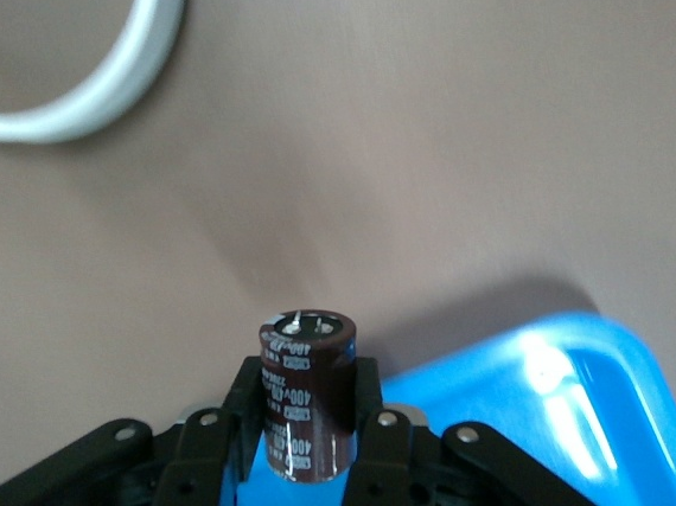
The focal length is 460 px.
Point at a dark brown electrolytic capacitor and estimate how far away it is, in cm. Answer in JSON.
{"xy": [306, 345], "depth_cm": 12.8}
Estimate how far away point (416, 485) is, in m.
0.11
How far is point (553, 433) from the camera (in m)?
0.22
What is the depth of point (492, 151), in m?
0.21
